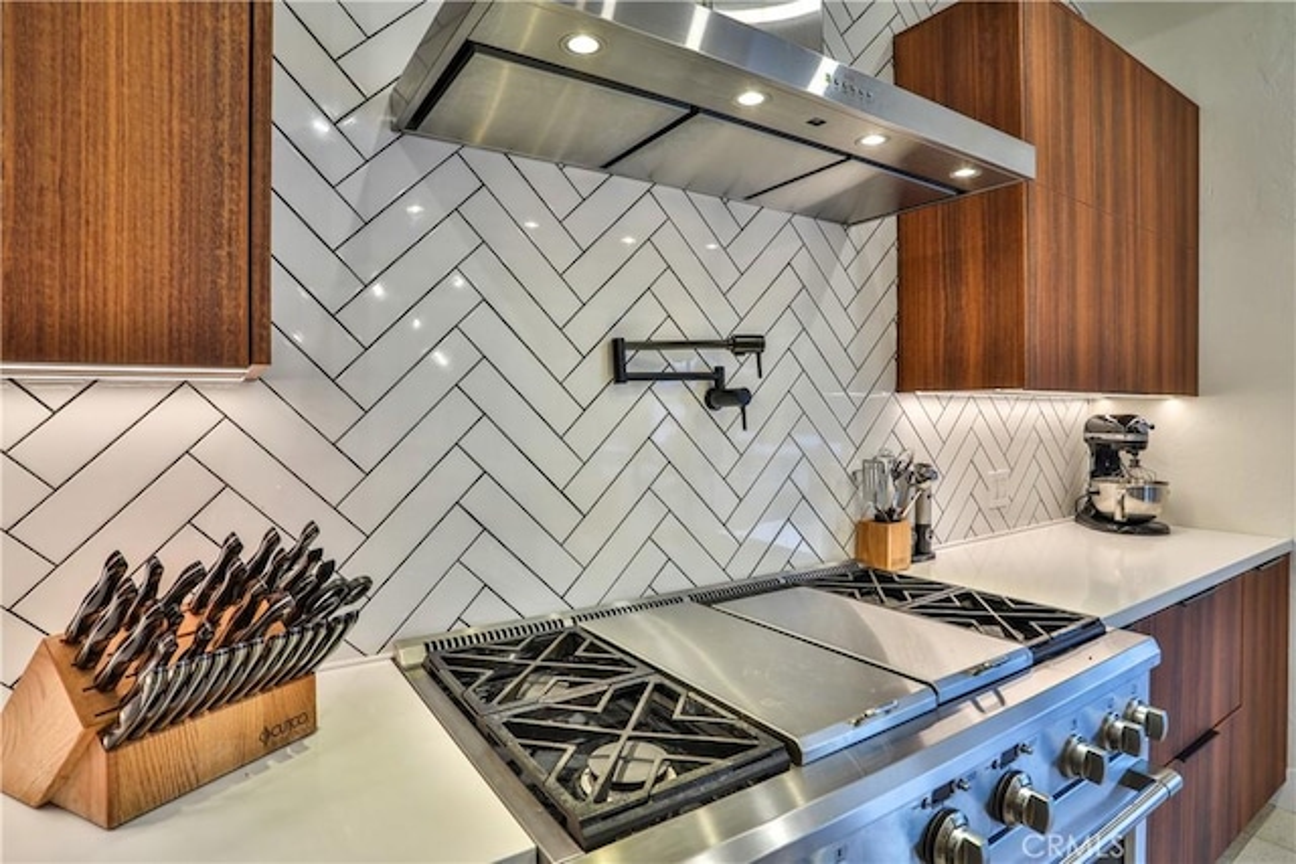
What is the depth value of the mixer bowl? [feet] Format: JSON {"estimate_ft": 9.2}
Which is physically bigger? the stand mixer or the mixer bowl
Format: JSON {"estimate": "stand mixer"}
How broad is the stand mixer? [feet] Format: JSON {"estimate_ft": 0.9}
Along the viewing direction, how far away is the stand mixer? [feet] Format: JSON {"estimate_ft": 9.3}
